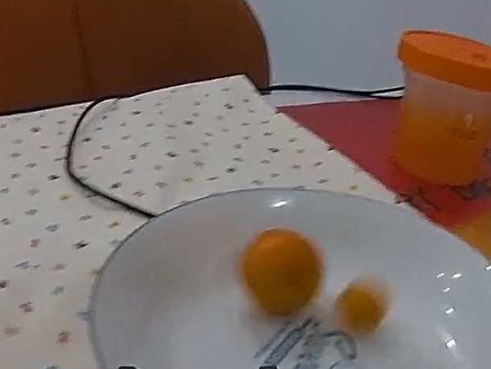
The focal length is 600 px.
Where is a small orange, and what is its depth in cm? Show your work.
Pixel: (279, 263)
Edges: (251, 240), (311, 300)
Apparent size = sqrt((311 - 251)**2 + (300 - 240)**2) = 85 px
Real size ~ 4.1 cm
Distance from the camera = focal length * real size / apparent size = 600 * 4.1 / 85 = 28.9 cm
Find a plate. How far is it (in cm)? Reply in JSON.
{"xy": [173, 310], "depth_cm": 28.3}
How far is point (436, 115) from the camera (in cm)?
42.7
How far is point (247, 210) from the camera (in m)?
0.326
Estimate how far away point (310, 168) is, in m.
0.450
